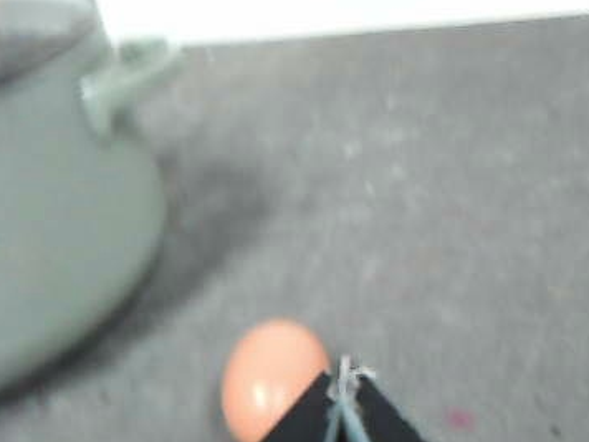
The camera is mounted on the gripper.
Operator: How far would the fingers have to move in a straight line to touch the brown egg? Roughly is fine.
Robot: Approximately 161 mm.
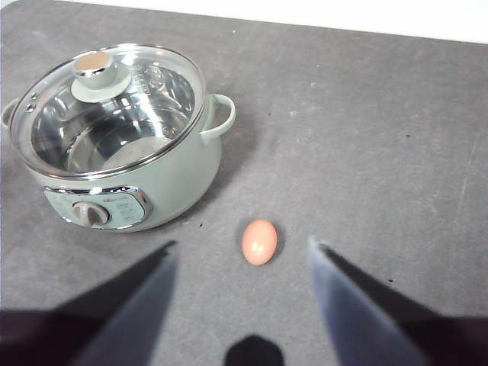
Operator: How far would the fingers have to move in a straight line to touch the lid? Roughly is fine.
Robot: Approximately 448 mm.
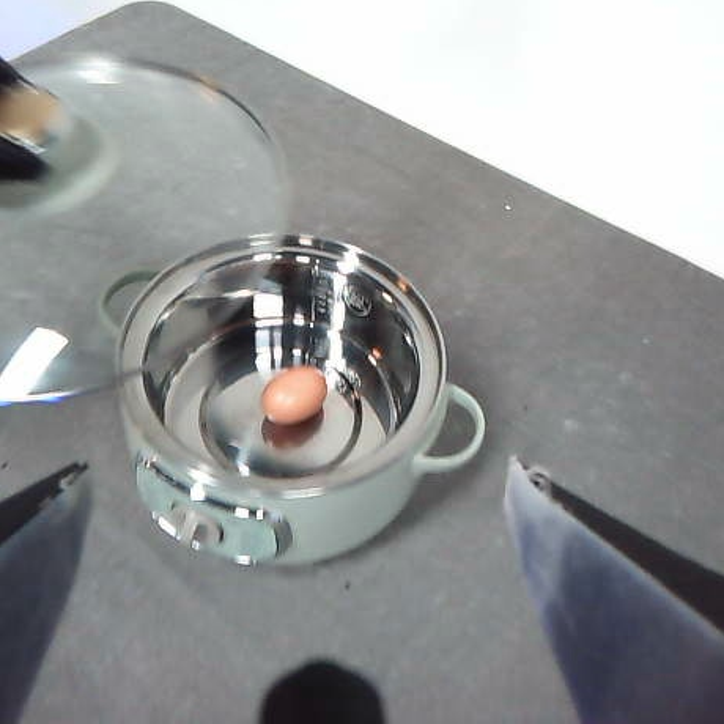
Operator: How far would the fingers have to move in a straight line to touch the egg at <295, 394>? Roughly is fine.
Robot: Approximately 413 mm.
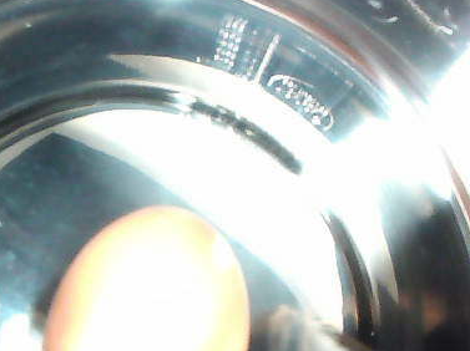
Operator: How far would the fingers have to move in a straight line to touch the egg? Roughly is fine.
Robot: Approximately 25 mm.
